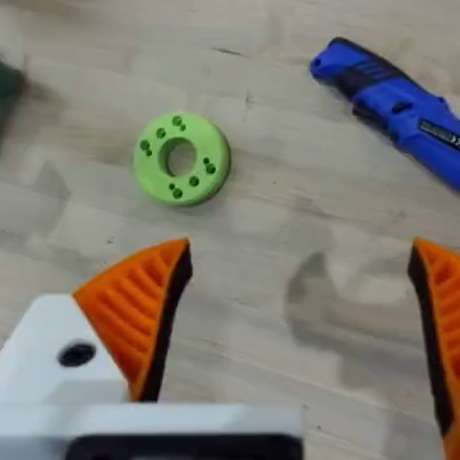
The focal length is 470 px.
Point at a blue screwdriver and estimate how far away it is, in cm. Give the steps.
Position in the image: (398, 107)
Endpoints: (411, 154), (448, 105)
Size in the image = sqrt((448 - 411)^2 + (154 - 105)^2) = 61 px
True size ≈ 5.0 cm
Depth = focal length * true size / size in the image = 470 * 5.0 / 61 = 38.5 cm
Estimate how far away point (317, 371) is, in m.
0.41
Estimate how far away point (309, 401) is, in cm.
40.8
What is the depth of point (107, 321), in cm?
15.7
